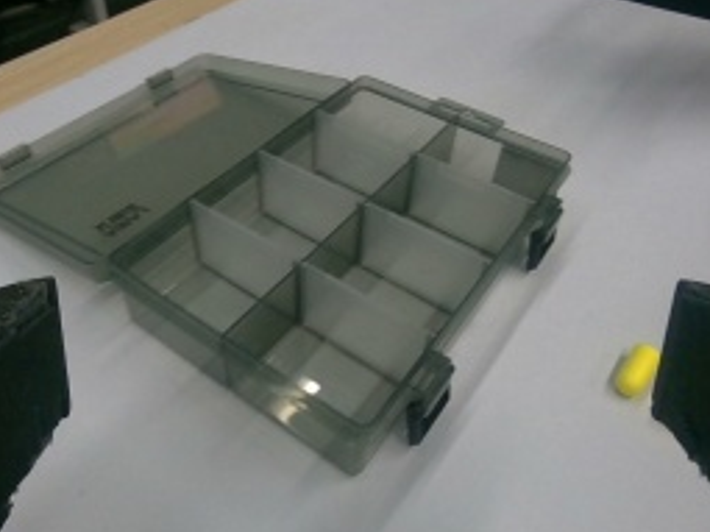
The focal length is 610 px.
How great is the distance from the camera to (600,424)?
0.26 metres

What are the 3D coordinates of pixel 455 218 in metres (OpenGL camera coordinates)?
(0.051, 0.025, -0.320)

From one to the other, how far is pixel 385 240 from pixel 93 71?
0.29 metres

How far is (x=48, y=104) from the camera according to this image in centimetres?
40.1

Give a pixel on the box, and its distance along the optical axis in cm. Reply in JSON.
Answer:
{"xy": [274, 252], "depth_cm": 26.2}

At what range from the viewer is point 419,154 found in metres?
0.31

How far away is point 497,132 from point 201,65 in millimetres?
219

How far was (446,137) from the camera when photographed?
339 millimetres

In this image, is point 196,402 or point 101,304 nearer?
point 196,402

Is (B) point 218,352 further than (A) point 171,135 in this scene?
No

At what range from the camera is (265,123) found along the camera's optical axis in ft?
1.24

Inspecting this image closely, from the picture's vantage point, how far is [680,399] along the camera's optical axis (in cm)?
8.7

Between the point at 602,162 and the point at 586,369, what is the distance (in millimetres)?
164

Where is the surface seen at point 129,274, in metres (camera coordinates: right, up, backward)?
(-0.094, -0.003, -0.244)

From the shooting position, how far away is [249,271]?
28.1cm

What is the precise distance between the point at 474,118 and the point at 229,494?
0.24 meters

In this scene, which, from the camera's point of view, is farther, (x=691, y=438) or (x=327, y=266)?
(x=327, y=266)

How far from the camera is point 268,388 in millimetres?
217
